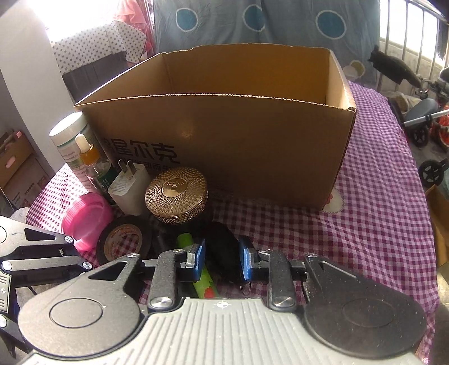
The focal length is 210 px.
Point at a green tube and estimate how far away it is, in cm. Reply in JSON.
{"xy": [204, 287], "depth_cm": 14.0}
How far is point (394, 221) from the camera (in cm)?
15.8
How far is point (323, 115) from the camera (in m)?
0.110
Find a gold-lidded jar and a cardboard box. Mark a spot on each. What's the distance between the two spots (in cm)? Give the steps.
Gold-lidded jar: pixel (176, 194), depth ≈ 16.4 cm
Cardboard box: pixel (262, 118), depth ≈ 13.0 cm
Offset in the image plane ≈ 8.0 cm
Depth offset = 16.4 − 13.0 = 3.4 cm
Total distance = √(offset in the image plane² + depth offset²) = √(8.0² + 3.4²) = 8.7 cm
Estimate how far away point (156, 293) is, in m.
0.060
